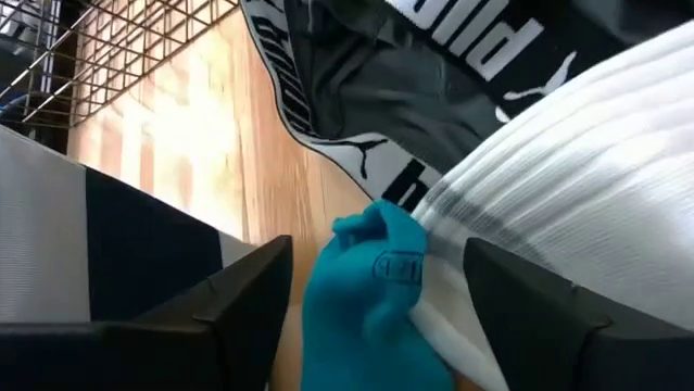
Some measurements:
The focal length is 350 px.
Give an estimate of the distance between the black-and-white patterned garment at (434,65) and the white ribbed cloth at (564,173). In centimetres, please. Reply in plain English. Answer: Close to 6.9 cm.
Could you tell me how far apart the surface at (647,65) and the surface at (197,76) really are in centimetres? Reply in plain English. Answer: approx 26.6 cm
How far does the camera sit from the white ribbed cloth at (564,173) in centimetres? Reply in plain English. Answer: Looks like 10.3 cm.
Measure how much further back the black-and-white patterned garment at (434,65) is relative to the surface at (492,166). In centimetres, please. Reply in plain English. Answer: It's 2.8 cm farther away.
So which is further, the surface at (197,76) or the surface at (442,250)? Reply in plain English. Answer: The surface at (197,76), it's more distant.
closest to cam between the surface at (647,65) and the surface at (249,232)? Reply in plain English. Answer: Should be the surface at (647,65).
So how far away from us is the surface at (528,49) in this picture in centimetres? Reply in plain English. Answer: That's 12.4 cm.
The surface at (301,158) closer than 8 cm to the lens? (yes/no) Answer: no
